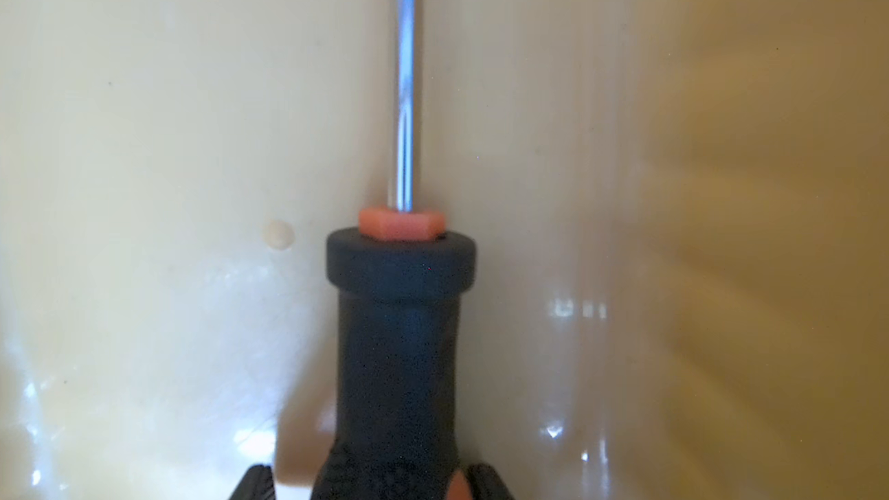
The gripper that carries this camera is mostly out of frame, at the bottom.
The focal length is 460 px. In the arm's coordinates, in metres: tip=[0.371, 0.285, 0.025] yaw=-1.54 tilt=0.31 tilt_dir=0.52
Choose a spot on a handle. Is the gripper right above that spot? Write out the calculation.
Handle: at (399, 360)
Spot straight below the gripper: (377, 491)
Gap right in the picture ≈ 0.005 m
Gap up in the picture ≈ 0.034 m
Picture right, in the arm's axes = (cos(yaw), sin(yaw)) = (cos(-1.54), sin(-1.54)) = (0.031, -1.000)
Picture up, in the arm's axes = (-sin(yaw), cos(yaw)) = (1.000, 0.031)
Move = gap right × picture right + gap up × picture up = 0.005 × (0.031, -1.000) + 0.034 × (1.000, 0.031) = (0.034, -0.004) m
New position = tip + move = (0.371, 0.285) + (0.034, -0.004) = (0.405, 0.281) m
Distance to move = √(0.034² + (-0.004)²) = 0.034 m
Lined up (within 0.02 m)? 0.034 ≥ 0.02, so no
